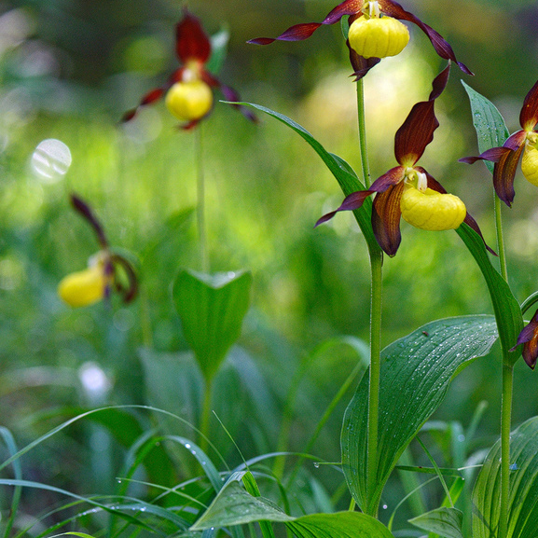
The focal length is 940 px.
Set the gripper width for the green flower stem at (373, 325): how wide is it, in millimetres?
5 mm
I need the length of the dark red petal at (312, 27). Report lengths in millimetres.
58 mm
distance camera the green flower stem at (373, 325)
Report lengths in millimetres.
472 mm
